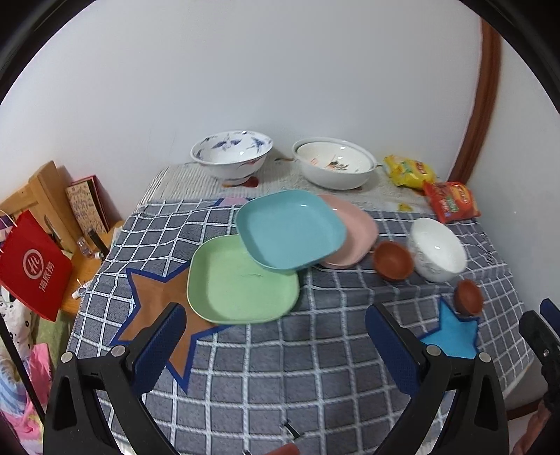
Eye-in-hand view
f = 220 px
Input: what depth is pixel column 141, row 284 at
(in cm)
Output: 26.6 centimeters.
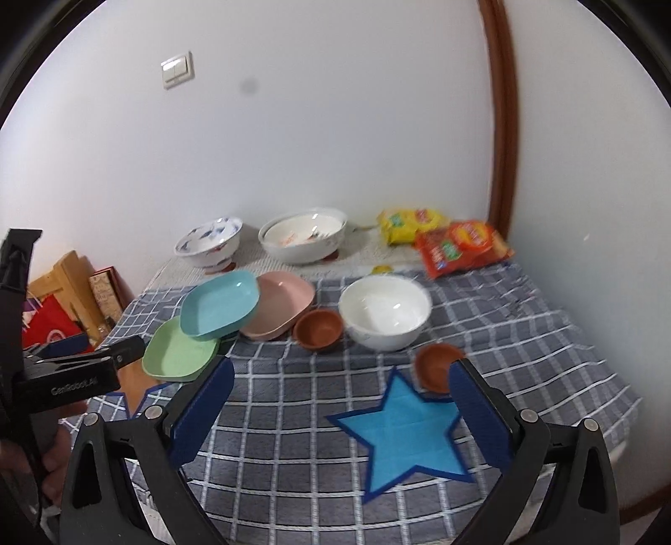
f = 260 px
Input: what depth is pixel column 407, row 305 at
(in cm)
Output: 37.0 centimeters.
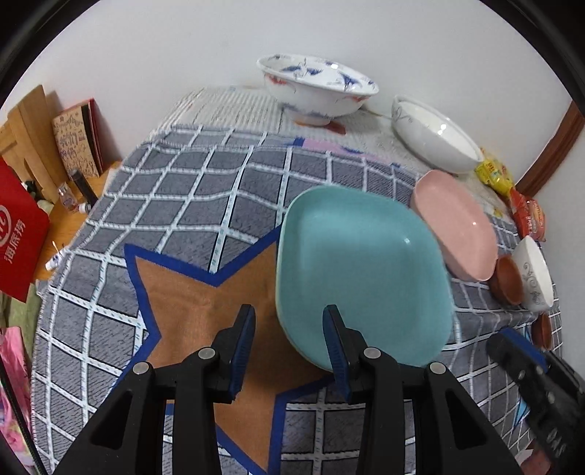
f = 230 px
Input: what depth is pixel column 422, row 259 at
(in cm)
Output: 17.7 centimeters.
